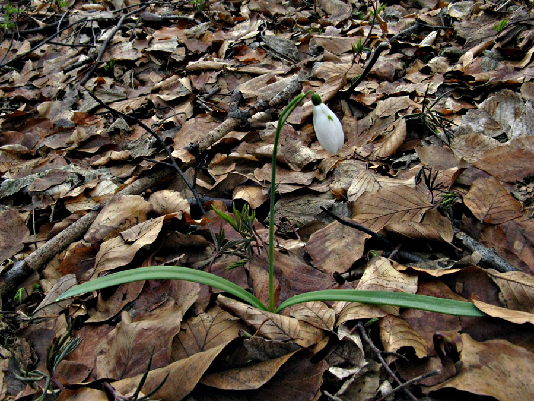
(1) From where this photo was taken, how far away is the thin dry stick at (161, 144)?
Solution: Around 34.0 centimeters.
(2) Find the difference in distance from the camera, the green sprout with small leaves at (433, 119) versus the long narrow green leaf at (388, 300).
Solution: The green sprout with small leaves at (433, 119) sits 12.3 centimeters further back.
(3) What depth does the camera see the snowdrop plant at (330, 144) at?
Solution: The camera is 19.9 centimeters from the snowdrop plant at (330, 144).
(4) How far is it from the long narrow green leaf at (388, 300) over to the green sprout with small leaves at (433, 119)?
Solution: Roughly 17.2 centimeters.
